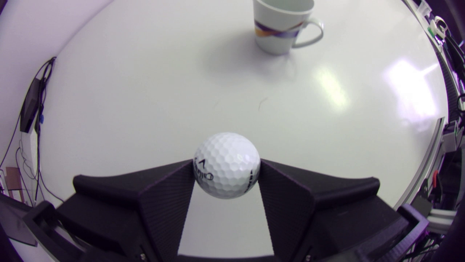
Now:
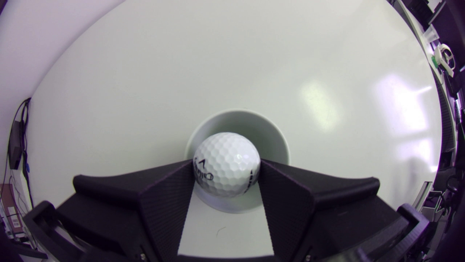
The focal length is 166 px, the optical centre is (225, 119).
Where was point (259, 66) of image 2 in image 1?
out of view
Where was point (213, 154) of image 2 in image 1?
moved
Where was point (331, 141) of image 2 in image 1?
[340, 41]
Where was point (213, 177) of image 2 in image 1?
moved
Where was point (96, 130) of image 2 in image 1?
[140, 41]
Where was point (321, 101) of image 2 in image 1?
[325, 17]
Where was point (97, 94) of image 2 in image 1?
[144, 20]
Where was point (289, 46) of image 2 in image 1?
out of view
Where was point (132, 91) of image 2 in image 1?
[180, 12]
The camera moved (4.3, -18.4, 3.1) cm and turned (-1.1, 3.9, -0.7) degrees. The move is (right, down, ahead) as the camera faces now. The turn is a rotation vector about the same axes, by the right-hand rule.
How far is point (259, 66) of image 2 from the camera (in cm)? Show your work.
Match in image 1: out of view, so can't triangulate
Depth by eye ~ 24.0 cm
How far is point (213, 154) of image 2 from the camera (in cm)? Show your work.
Match in image 1: it moved, so can't triangulate
Depth by eye ~ 11.1 cm
